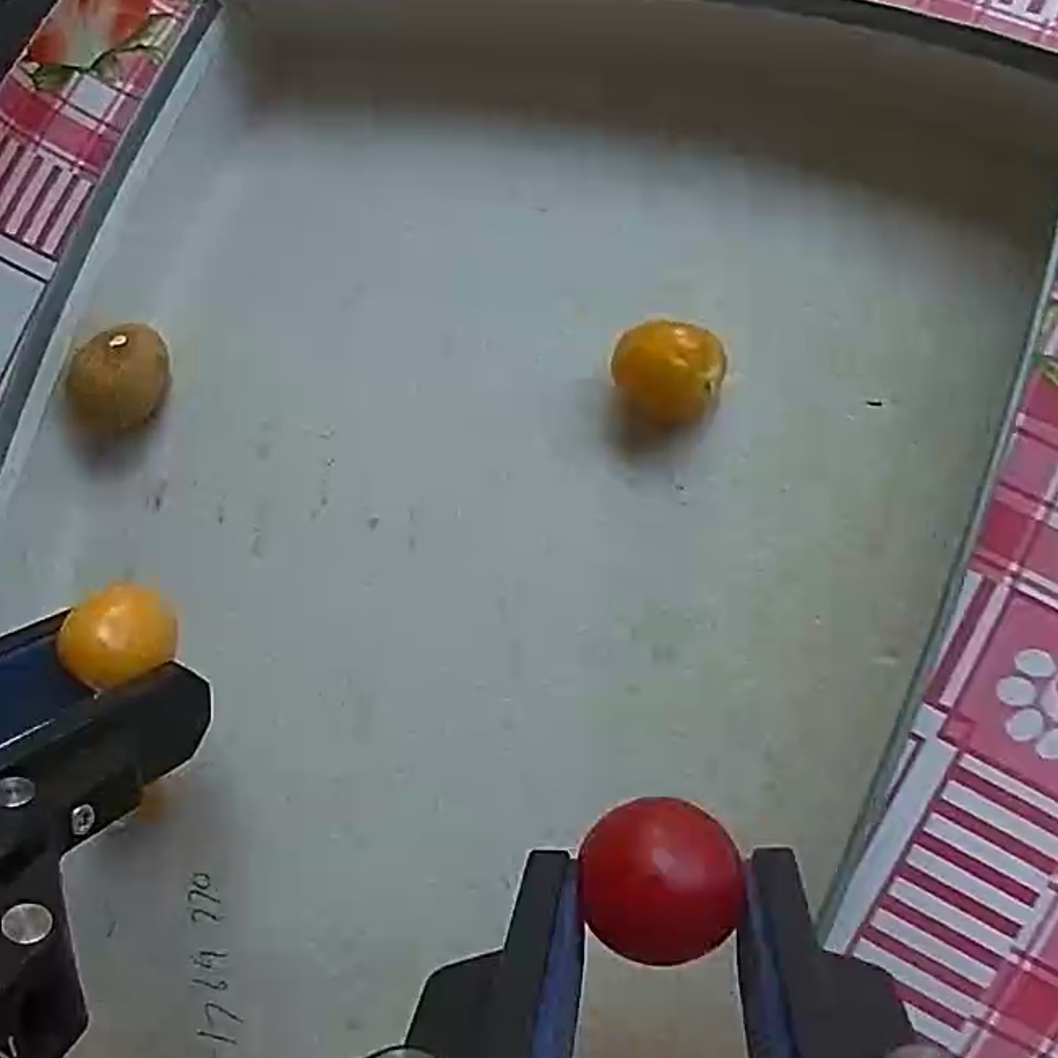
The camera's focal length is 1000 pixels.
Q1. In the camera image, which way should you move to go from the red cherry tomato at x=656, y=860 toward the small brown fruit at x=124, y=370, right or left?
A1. left

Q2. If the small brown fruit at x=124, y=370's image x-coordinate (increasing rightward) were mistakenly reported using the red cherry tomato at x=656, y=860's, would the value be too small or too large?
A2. too large

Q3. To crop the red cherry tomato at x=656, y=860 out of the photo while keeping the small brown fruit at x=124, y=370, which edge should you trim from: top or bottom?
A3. bottom

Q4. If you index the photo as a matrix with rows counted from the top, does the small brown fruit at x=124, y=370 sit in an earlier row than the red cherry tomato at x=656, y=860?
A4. yes

